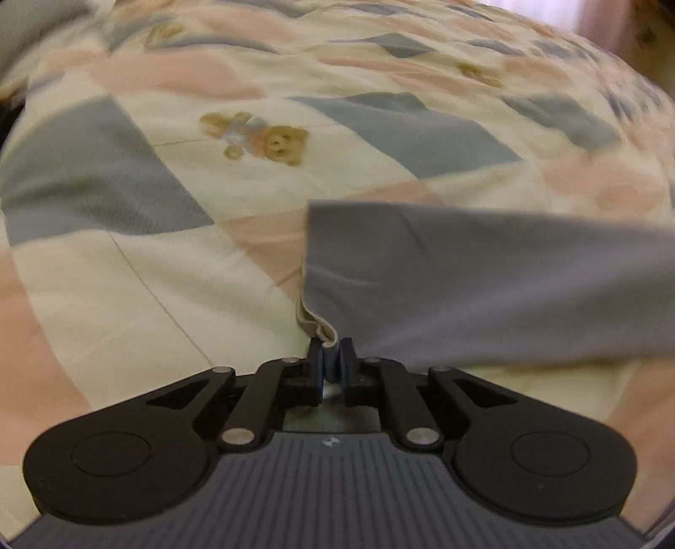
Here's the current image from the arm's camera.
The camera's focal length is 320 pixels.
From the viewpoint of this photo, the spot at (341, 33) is 14.8in away.
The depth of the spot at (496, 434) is 2.2in.
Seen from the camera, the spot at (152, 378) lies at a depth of 4.3in.
